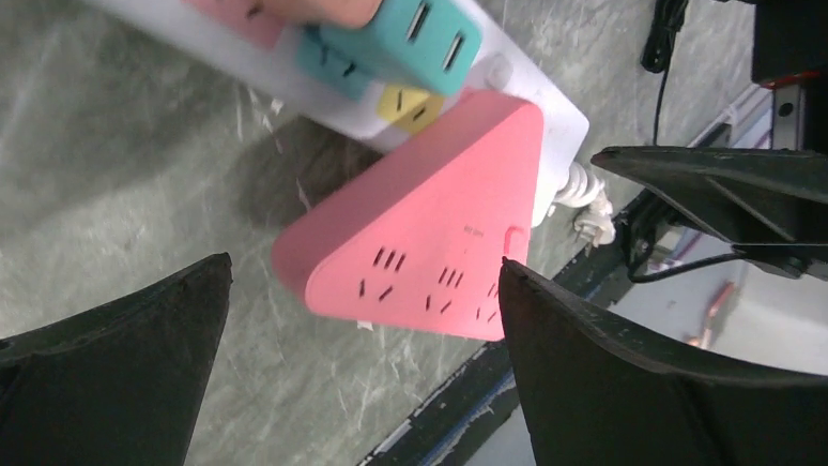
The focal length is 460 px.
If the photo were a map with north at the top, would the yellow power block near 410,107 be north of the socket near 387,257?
yes
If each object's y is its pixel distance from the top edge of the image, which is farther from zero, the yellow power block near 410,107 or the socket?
the socket
